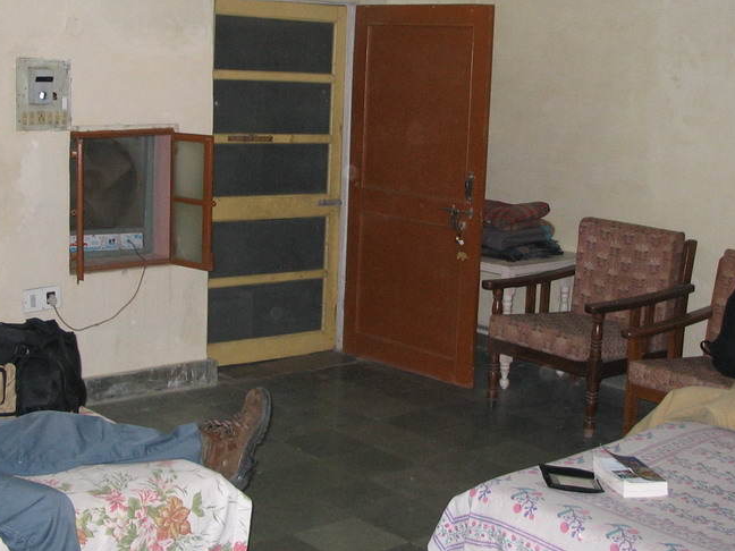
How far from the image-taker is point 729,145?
5.35m

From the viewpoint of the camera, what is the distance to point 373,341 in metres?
6.22

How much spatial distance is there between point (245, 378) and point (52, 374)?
7.90 feet

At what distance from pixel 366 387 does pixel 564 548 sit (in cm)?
295

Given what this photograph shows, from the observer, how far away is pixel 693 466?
3345 mm

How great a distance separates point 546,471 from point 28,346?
168 centimetres

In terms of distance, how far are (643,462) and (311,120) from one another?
339 cm

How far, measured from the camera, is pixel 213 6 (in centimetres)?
547

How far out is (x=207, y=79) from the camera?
5.40 metres

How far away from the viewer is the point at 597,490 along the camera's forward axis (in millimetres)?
3073

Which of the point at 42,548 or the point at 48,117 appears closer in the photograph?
the point at 42,548

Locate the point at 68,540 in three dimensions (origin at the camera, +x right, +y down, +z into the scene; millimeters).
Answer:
(-750, 665, 2763)

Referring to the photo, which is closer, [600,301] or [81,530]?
[81,530]

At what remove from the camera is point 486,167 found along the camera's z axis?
561cm

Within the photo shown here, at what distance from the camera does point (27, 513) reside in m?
2.75

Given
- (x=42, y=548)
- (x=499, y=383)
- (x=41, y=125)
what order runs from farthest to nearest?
(x=499, y=383), (x=41, y=125), (x=42, y=548)

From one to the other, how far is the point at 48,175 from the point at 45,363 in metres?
1.70

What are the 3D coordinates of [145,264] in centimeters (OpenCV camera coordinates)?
(-108, -5, 532)

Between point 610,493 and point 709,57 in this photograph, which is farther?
point 709,57

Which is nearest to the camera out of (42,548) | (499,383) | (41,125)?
(42,548)

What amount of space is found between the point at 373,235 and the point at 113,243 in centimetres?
150

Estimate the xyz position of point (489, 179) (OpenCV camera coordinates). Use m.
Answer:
(0.73, -0.57, 6.57)

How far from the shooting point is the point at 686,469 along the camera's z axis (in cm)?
331
